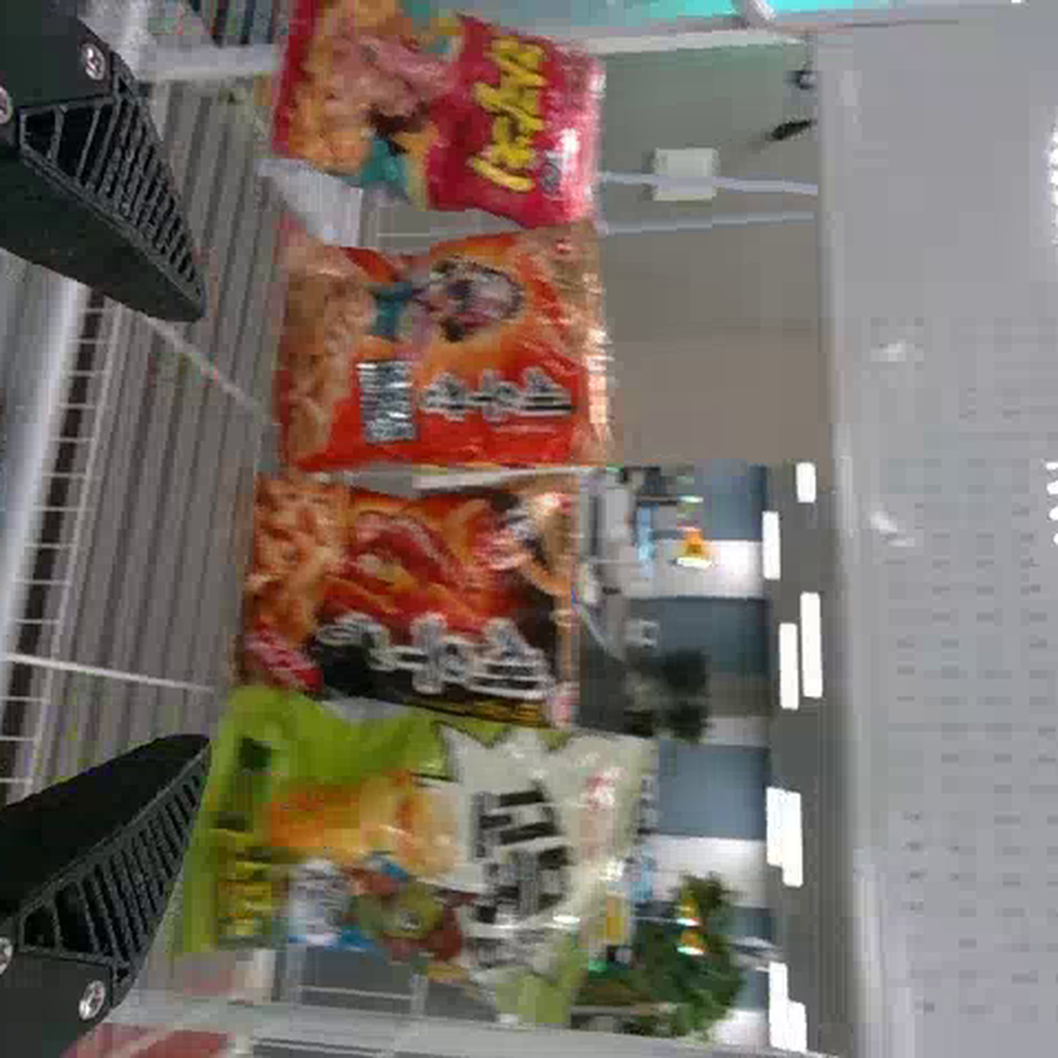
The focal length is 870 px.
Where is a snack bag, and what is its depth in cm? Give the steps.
Pixel: (459, 111)
Endpoints: (281, 73), (595, 143)
Apparent span = sqrt((595 - 281)^2 + (143 - 73)^2) = 322 px
Physical span ≈ 21.5 cm
Distance = focal length * physical span / apparent span = 870 * 21.5 / 322 = 58.1 cm
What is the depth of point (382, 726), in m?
0.469
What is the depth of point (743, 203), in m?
1.754
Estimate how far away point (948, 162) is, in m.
0.589
